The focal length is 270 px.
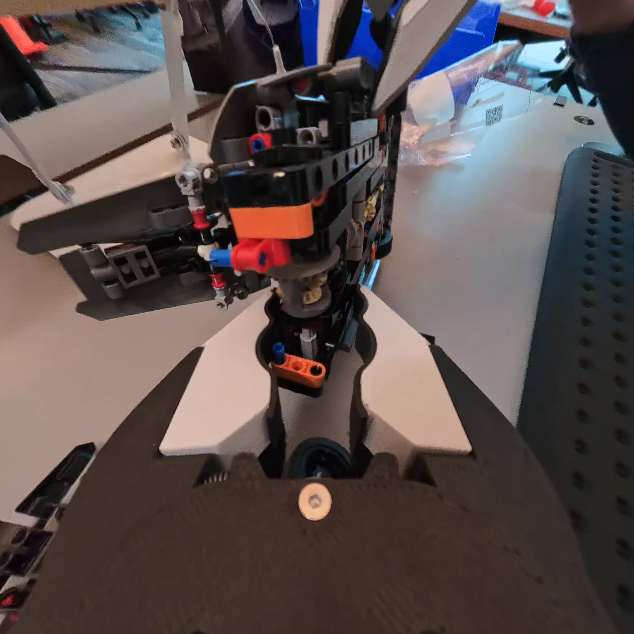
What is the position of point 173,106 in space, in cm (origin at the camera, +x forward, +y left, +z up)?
(28.1, 15.1, 22.3)

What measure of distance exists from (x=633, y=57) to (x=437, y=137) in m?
0.149

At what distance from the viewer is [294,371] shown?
0.105 meters

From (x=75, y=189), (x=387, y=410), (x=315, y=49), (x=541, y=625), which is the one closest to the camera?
(x=541, y=625)

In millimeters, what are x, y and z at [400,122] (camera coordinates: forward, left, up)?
(163, -51, 120)

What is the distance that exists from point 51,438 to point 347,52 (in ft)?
0.876

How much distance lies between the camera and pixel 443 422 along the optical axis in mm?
67

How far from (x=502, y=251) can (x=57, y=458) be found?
0.413 metres

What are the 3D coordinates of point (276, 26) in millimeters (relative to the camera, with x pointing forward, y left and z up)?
(442, 67, 484)

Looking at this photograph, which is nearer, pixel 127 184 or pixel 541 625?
pixel 541 625

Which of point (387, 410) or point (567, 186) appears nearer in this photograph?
point (387, 410)

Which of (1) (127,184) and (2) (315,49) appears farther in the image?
(2) (315,49)

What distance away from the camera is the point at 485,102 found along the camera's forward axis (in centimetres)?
29.0

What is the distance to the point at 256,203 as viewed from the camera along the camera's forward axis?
0.068 meters

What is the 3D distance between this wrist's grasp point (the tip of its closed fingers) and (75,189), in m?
0.323

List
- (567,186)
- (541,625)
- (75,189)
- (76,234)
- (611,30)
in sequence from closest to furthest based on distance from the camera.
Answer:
(541,625) → (76,234) → (611,30) → (75,189) → (567,186)

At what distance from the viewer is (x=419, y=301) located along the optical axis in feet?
0.807

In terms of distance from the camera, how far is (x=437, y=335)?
0.749ft

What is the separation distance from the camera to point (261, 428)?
0.070 metres

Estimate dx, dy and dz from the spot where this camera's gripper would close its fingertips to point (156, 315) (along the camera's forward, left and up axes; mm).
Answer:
(71, 135, -14)

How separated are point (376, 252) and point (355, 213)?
74 millimetres

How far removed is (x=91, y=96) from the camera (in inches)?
16.11

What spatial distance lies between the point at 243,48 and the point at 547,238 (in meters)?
0.512

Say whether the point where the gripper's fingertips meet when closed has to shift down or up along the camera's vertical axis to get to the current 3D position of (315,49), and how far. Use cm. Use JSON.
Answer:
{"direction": "up", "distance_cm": 42.4}

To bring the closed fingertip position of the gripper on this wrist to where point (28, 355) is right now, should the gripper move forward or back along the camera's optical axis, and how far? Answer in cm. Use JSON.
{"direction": "forward", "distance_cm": 4.6}

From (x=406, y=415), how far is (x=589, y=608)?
0.127 ft

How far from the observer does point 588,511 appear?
0.151 metres
